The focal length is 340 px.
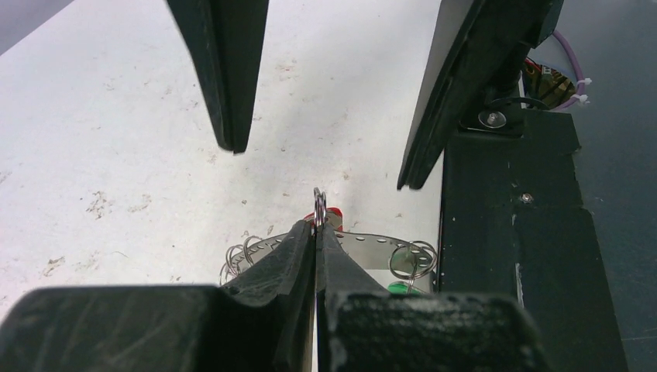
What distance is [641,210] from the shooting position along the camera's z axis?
312mm

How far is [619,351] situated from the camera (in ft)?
0.809

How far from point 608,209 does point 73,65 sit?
0.721m

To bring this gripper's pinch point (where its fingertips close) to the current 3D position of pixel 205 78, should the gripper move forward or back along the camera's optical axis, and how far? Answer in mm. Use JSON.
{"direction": "back", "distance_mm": 35}

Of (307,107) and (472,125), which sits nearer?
(472,125)

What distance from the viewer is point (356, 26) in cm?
52.7

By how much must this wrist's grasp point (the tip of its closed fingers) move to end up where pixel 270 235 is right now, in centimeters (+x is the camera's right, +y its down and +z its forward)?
(-4.8, 2.6, 17.2)

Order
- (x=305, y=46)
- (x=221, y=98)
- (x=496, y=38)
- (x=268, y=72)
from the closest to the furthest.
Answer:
(x=496, y=38) < (x=221, y=98) < (x=268, y=72) < (x=305, y=46)

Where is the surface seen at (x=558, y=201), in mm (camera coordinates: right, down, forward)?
(225, 11, 323)

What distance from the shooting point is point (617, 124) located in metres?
0.375

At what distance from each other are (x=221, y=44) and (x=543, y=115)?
40.6 cm

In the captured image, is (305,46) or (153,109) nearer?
(153,109)

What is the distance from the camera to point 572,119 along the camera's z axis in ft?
1.259

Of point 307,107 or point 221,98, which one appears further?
point 307,107

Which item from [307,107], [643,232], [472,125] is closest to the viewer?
[643,232]

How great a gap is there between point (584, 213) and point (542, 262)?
2.91 inches

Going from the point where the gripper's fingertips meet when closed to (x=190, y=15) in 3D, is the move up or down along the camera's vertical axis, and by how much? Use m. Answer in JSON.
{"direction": "up", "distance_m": 0.070}

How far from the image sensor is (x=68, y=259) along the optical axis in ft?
1.048

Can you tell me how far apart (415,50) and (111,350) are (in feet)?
1.708

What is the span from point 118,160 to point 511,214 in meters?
0.431

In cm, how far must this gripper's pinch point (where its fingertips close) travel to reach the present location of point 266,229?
18.5

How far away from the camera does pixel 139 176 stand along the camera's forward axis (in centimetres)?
37.4

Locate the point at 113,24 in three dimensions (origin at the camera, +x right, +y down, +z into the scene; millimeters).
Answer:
(-374, -290, 580)

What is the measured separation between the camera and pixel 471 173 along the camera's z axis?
350 mm

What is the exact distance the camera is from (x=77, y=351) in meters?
0.030

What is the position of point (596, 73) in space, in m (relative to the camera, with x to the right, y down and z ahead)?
(0.350, -0.151, 0.428)

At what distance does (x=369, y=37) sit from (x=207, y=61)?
1.484ft
